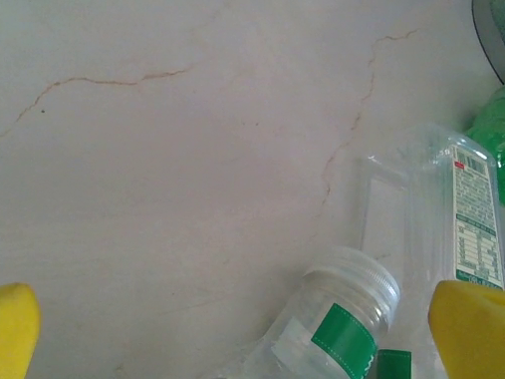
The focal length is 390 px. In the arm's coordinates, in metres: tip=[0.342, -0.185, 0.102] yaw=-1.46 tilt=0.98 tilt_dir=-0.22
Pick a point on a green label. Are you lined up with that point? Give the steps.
Green label: at (342, 336)
Spot straight below the gripper: (144, 322)
Gap right in the image: about 0.063 m
Gap up in the image: about -0.006 m
Image right, in the arm's axes = (cos(yaw), sin(yaw)) = (cos(-1.46), sin(-1.46)) = (0.111, -0.994)
Image up, in the arm's axes = (-sin(yaw), cos(yaw)) = (0.994, 0.111)
Move = gap right * image right + gap up * image up = 0.063 * (0.111, -0.994) + (-0.006) * (0.994, 0.111) = (0.001, -0.063) m
Target = tip + move = (0.342, -0.185) + (0.001, -0.063) = (0.343, -0.248) m
Distance to move = sqrt(0.001^2 + (-0.063)^2) = 0.063 m
Lined up (within 0.02 m)? 0.063 >= 0.02, so no
